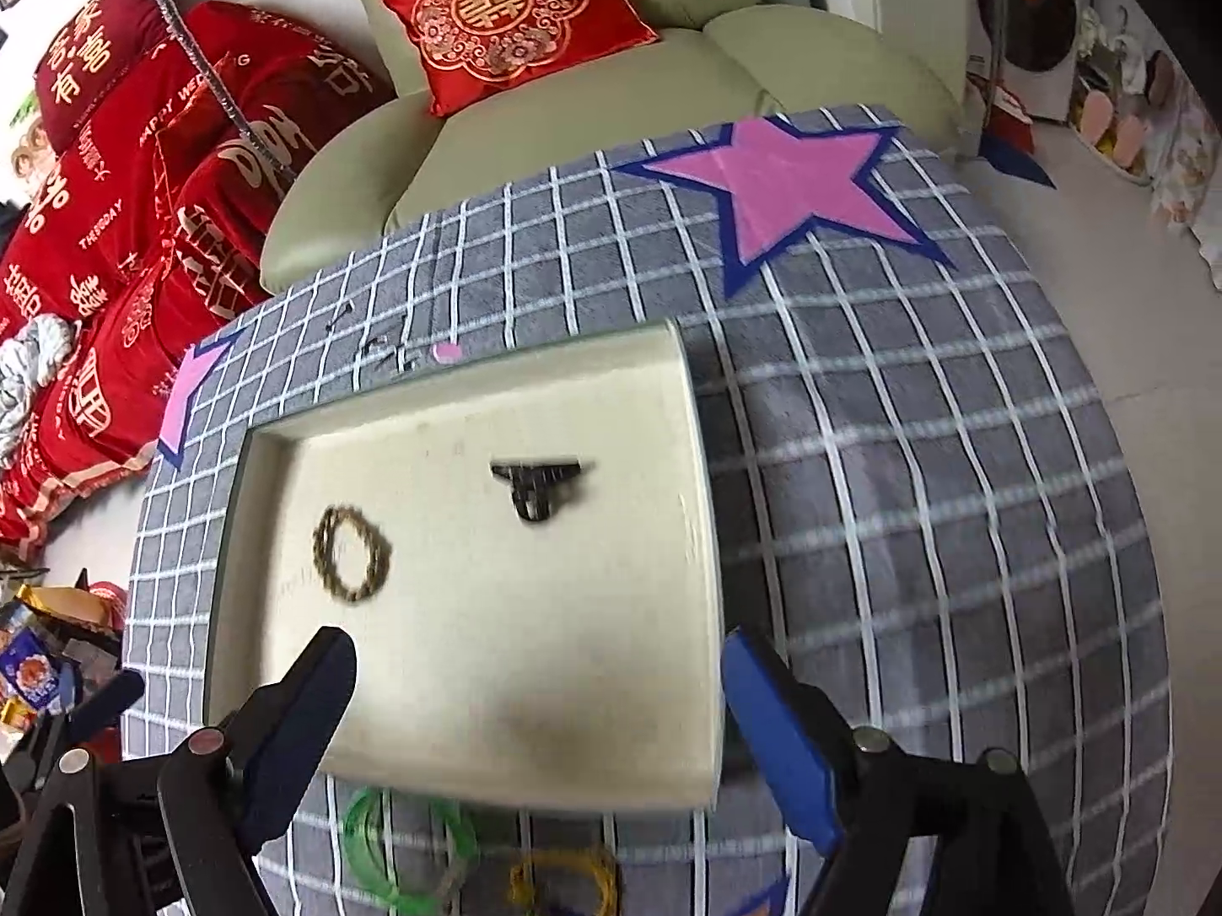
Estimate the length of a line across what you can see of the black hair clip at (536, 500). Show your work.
Physical span ≈ 2.8 cm
Edges: (536, 463), (537, 522)
Span in pixels = √((537 − 536)² + (522 − 463)²) = 59 px
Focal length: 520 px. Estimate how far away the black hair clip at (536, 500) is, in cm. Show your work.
Distance = focal length × physical span / span in pixels = 520 × 2.8 / 59 = 24.7 cm
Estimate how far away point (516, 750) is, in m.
0.218
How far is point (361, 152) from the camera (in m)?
0.658
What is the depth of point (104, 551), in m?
1.511
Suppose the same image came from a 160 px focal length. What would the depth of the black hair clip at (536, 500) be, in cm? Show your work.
Distance = focal length × physical span / span in pixels = 160 × 2.8 / 59 = 7.6 cm
